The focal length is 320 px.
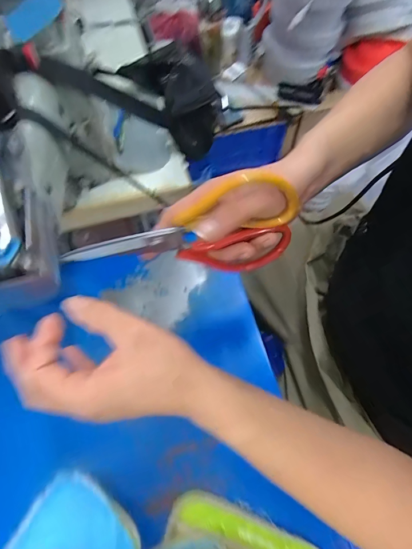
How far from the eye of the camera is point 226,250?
0.295 m

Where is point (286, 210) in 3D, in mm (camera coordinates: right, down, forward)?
(71, -57, 284)

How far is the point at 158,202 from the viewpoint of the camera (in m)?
0.510

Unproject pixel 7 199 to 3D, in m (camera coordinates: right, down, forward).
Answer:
(-0.146, -0.055, 0.238)

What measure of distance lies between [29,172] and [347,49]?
3.324 feet

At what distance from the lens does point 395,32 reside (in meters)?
0.926

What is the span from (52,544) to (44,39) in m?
0.546

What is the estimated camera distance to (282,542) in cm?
35.7

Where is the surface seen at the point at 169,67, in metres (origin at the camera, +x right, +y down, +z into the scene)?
(-0.066, -0.372, 0.579)

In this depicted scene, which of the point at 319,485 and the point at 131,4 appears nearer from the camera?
the point at 319,485

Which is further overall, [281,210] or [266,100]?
[266,100]

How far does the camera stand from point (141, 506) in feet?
1.229

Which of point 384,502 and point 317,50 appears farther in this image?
point 317,50

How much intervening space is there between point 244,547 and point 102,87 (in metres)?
0.565

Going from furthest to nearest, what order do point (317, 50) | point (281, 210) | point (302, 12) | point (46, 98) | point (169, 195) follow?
point (317, 50)
point (302, 12)
point (169, 195)
point (46, 98)
point (281, 210)

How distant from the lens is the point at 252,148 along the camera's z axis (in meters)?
1.015

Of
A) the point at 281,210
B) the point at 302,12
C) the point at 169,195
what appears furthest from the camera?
the point at 302,12

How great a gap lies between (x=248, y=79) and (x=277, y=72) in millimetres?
88

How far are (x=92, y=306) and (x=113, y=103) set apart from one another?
1.026ft

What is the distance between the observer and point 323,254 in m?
0.531

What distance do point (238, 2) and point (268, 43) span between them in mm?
286

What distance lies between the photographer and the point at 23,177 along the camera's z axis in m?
0.285

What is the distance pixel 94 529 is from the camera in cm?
34.8
